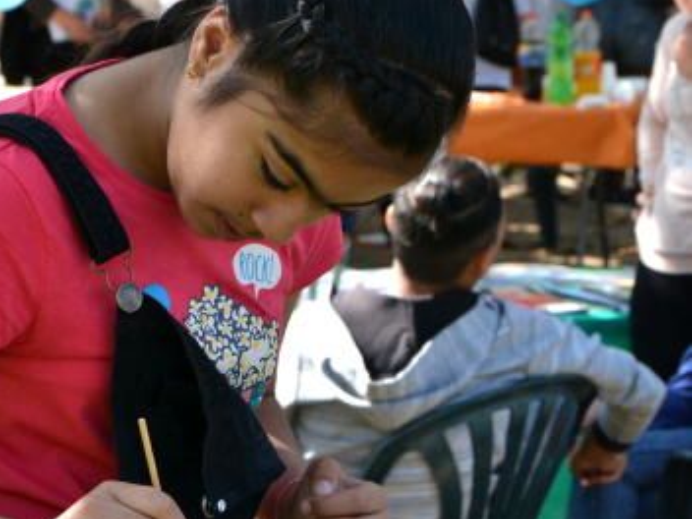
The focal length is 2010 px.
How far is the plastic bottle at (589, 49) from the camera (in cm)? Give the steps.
Edges: (588, 9), (587, 97)
Physical size ~ 40.3 cm
Size in the image = sqrt((588 - 587)**2 + (97 - 9)**2) = 88 px
Distance from the camera = focal length * physical size / size in the image = 2010 * 40.3 / 88 = 920.5 cm
